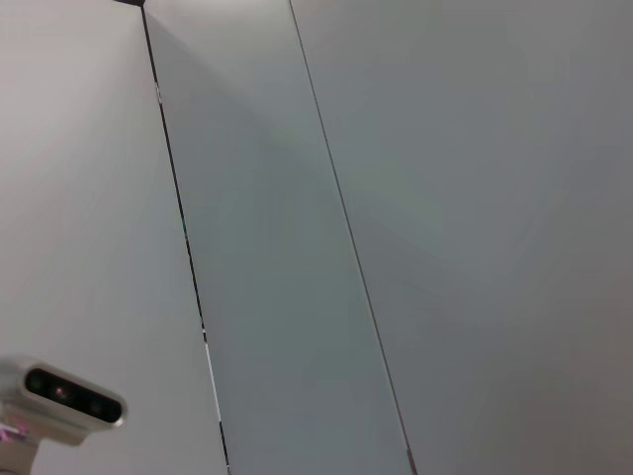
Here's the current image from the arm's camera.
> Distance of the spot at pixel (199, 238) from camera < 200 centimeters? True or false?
True.
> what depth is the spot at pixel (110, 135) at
~103.3 centimeters.
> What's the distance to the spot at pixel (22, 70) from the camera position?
~98.2 centimeters.
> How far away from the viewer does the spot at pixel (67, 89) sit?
~101.8 centimeters.
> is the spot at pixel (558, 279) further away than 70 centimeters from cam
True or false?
False.
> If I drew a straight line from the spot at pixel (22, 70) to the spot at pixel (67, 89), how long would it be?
~7.2 centimeters.
